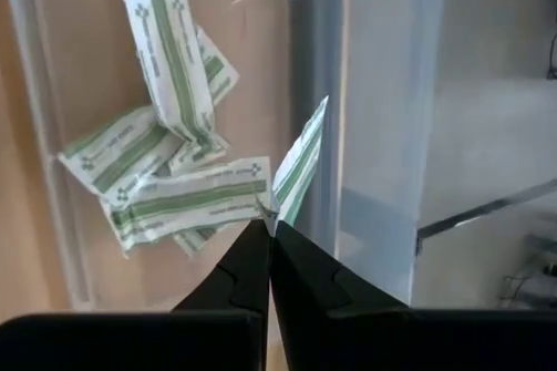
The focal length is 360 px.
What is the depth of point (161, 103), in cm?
15.7
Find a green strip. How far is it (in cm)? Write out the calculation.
Position in the image: (176, 204)
Endpoints: (112, 219), (264, 180)
Span in pixels = sqrt((264 - 112)^2 + (219 - 180)^2) = 157 px
True span: about 7.6 cm
Depth = focal length * true span / span in pixels = 360 * 7.6 / 157 = 17.4 cm
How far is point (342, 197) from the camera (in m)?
0.245
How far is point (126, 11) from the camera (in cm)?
14.3
